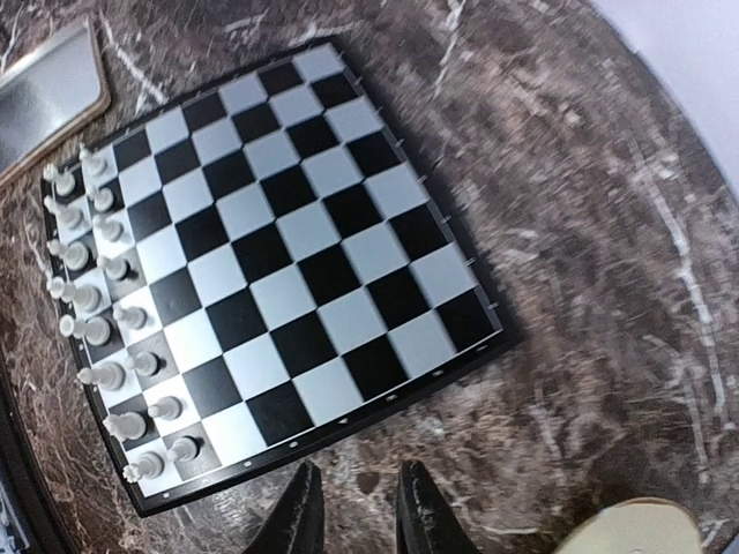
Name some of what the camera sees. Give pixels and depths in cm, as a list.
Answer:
- board [289,231]: 24.6 cm
- beige saucer [636,529]: 20.4 cm
- silver-rimmed metal tray [46,85]: 29.3 cm

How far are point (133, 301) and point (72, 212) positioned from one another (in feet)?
0.291

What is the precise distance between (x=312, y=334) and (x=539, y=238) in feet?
0.576

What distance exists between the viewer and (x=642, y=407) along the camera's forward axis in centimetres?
24.2

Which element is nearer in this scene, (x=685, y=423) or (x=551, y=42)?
(x=685, y=423)

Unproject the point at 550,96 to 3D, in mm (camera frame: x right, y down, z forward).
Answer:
(170, -161, 298)

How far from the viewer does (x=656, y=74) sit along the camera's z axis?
31.9cm

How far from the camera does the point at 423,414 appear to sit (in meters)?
0.241

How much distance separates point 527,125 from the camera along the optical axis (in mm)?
290

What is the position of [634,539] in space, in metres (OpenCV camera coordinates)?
(0.211, 0.201, 0.205)

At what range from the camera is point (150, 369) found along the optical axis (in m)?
0.220

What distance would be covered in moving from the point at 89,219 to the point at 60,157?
0.100 m

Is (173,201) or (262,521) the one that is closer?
(262,521)

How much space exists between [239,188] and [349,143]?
0.264 feet

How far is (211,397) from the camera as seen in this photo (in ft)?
0.732

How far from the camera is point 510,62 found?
0.305 meters

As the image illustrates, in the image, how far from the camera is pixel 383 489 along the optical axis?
0.229 metres

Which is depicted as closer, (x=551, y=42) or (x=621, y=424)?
(x=621, y=424)
